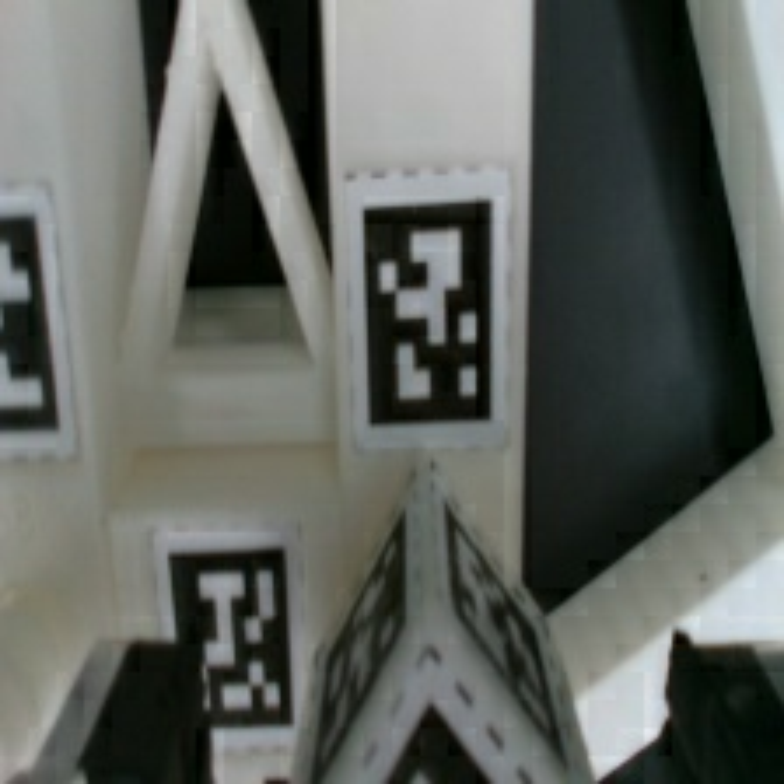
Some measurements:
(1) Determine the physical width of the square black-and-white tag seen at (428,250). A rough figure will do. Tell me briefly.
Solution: In reality, the square black-and-white tag seen at (428,250) is 24 millimeters wide.
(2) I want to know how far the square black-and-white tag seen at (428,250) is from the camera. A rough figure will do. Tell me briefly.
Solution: The z-distance from the camera to the square black-and-white tag seen at (428,250) is 84 millimeters.
